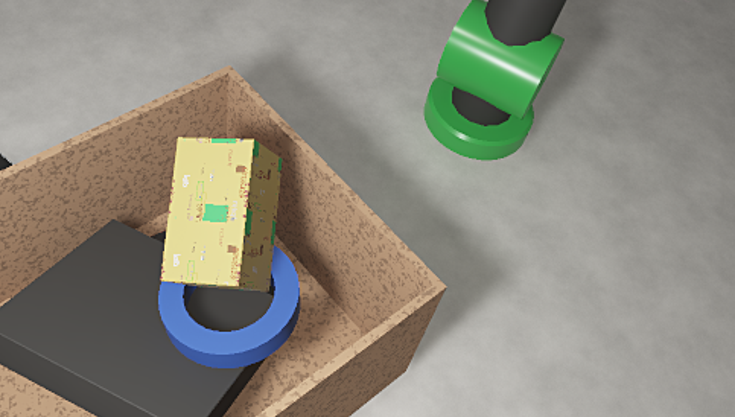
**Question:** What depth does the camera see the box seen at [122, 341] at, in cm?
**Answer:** 62.6

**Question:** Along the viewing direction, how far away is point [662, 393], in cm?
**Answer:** 79.9

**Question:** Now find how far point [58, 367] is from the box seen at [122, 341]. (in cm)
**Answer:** 5.2

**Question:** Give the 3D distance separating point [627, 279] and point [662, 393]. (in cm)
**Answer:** 13.4

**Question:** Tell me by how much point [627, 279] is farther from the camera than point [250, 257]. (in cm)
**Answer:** 27.9

